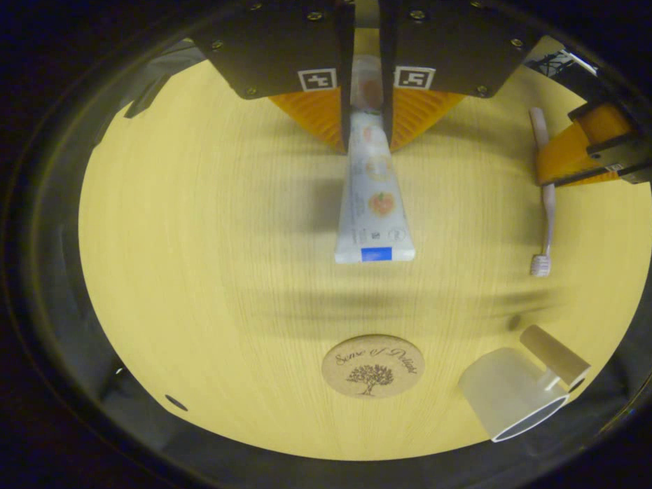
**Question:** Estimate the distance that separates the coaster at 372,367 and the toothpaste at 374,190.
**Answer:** Somewhere around 160 mm.

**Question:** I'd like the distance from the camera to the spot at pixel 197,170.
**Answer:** 154 mm from the camera.

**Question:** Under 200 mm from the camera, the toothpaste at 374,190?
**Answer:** yes

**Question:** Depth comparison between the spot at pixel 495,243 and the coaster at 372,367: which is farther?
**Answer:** The coaster at 372,367 is the farther one.

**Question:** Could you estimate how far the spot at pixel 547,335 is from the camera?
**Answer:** Somewhere near 97 mm.

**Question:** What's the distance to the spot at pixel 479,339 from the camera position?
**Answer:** Approximately 155 mm.

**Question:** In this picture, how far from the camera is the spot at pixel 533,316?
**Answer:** 143 mm or so.

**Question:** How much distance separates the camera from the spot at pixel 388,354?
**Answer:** Approximately 162 mm.

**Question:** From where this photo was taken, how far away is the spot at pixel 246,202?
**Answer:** Close to 153 mm.

